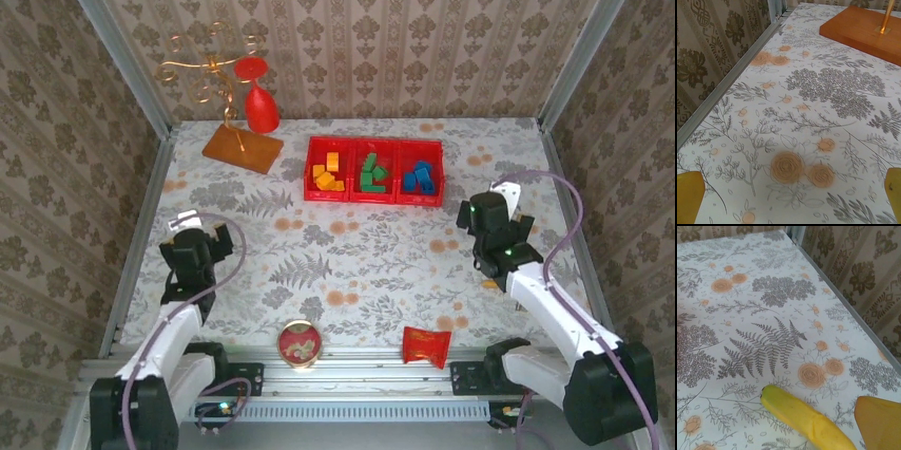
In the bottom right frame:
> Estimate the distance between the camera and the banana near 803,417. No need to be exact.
18 cm
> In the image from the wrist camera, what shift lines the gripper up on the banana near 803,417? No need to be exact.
4 cm to the right / 8 cm down
